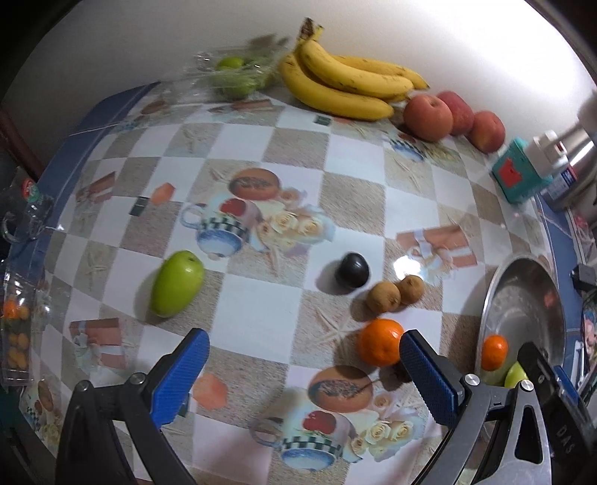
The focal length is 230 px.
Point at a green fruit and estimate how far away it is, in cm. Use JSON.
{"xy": [177, 284], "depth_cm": 14.9}
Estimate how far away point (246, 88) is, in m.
0.247
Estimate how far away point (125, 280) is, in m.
0.176
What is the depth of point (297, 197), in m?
0.213
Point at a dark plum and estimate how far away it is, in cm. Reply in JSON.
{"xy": [352, 269], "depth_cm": 17.1}
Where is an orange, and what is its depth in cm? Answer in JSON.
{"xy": [381, 341], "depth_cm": 14.5}
